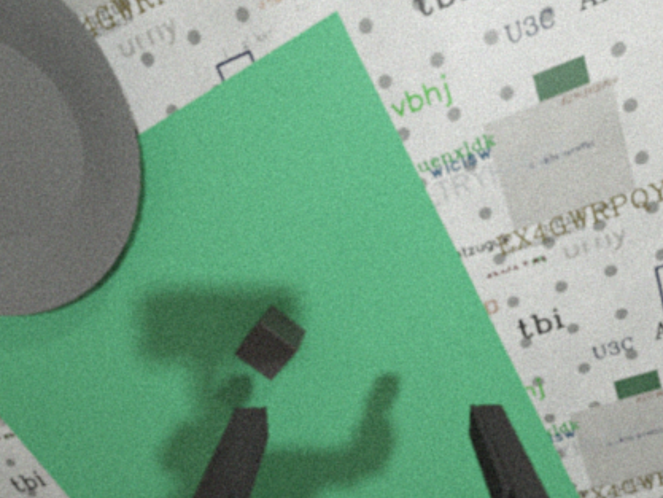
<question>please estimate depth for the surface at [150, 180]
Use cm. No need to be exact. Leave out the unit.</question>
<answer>29</answer>
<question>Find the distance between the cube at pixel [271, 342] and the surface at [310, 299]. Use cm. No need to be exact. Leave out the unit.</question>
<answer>4</answer>
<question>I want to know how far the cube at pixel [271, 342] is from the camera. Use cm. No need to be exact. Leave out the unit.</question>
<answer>28</answer>
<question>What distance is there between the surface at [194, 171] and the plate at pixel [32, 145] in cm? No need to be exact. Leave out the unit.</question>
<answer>10</answer>
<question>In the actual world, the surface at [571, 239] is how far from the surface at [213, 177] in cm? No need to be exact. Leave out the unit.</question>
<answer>23</answer>
